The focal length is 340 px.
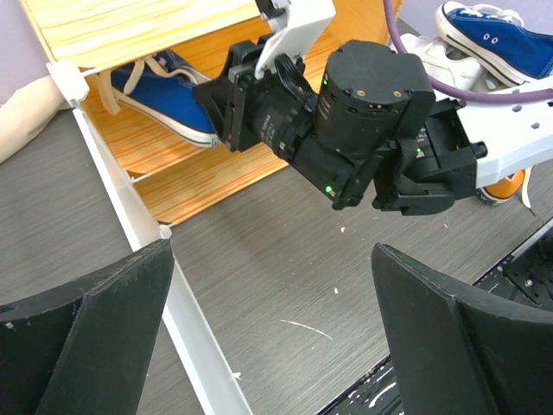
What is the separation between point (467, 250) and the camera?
0.569 m

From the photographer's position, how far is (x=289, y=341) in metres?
0.486

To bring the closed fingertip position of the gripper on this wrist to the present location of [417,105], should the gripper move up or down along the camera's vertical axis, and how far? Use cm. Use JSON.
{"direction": "up", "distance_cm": 8.1}

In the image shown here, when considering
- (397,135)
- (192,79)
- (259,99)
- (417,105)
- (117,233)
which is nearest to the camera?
(417,105)

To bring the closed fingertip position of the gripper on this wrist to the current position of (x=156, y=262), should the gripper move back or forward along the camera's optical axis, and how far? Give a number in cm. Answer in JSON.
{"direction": "back", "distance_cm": 2.2}

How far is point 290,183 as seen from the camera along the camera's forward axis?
611 mm

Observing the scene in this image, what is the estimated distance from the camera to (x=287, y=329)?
493mm

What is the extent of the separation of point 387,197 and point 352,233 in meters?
0.307

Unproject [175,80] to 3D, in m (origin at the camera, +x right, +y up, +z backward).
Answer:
(-0.113, 0.143, -0.377)

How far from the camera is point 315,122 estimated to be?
243 mm

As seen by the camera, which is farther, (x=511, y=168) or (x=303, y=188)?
(x=303, y=188)

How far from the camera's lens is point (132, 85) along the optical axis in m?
0.378

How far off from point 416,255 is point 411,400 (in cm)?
49.1

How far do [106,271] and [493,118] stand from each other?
0.274 m

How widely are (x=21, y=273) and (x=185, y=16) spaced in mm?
455

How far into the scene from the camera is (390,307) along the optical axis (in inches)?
4.91

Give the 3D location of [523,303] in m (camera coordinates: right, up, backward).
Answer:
(0.387, -0.148, -0.526)

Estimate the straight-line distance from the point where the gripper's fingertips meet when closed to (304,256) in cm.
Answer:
40.6

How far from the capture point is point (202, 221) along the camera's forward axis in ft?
1.860

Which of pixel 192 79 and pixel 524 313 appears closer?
pixel 524 313

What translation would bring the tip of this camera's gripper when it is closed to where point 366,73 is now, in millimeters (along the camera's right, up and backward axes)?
(56, 98, -53)

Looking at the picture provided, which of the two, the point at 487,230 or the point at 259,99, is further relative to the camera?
the point at 487,230

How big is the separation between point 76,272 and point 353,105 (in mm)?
500

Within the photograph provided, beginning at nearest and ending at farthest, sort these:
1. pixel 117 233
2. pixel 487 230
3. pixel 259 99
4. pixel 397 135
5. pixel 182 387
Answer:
pixel 397 135, pixel 259 99, pixel 182 387, pixel 117 233, pixel 487 230

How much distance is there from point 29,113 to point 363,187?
62.3 centimetres

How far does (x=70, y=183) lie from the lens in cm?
58.6

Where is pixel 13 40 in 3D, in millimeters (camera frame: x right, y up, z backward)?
(-438, 280, -557)
